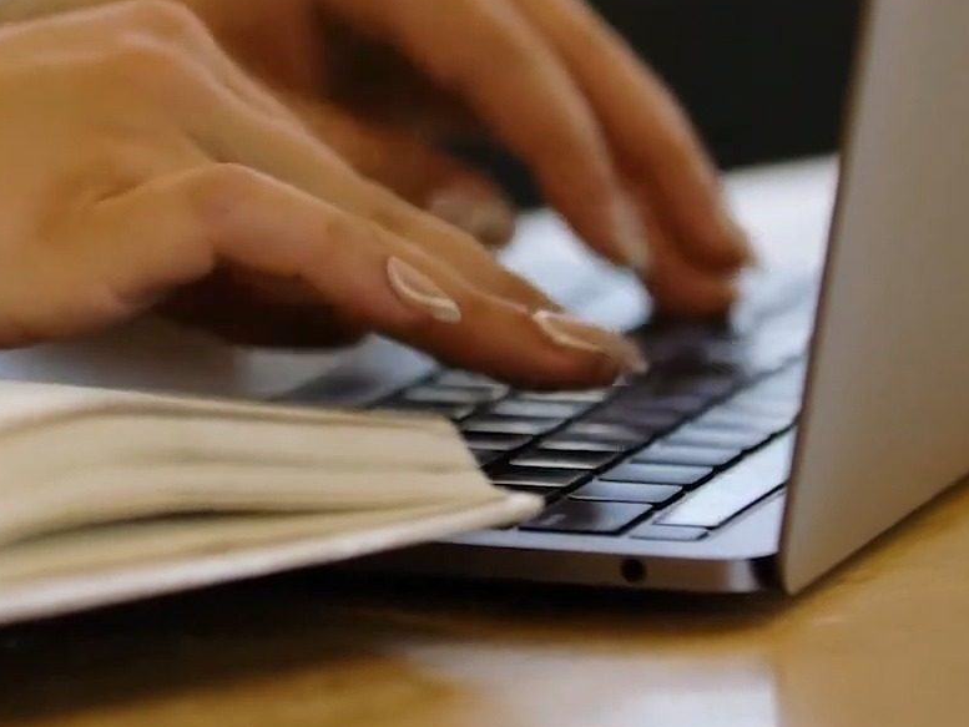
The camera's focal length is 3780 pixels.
Check whether the distance from the camera to the laptop keyboard is below 31 centimeters. Reply YES or NO.
Answer: NO
Depth reading at the spot at (414, 282)? (in cm)
Answer: Around 67.3 centimeters
Is it the case that the spot at (303, 55) is closer to the camera than the spot at (298, 230)? Reply YES or NO.
Answer: NO
